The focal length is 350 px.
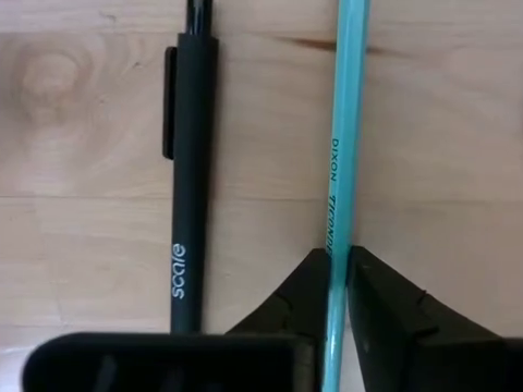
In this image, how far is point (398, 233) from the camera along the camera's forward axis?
0.350 ft

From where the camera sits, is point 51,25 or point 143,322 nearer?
point 51,25

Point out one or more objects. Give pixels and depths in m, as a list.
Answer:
- black pen [190, 196]: 0.105 m
- light blue pencil [337, 143]: 0.095 m

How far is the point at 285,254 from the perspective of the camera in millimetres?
113

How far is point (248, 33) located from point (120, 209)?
66mm

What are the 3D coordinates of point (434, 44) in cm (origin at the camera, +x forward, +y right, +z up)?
(9.0, 4.6, 4.1)

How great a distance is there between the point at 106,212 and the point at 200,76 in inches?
2.10

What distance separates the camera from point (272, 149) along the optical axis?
10.4 cm

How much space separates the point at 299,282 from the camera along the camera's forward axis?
0.253ft

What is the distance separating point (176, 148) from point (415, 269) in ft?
0.272

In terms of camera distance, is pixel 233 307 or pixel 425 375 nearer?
pixel 425 375

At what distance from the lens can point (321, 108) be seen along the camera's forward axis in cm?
9.8

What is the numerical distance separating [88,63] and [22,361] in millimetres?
114

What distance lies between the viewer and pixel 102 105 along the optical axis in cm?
10.6

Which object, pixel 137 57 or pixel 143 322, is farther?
pixel 143 322

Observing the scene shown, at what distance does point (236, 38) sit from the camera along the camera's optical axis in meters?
0.096

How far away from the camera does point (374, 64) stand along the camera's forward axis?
0.306 feet

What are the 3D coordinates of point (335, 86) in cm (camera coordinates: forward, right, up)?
(9.3, 2.0, 2.9)
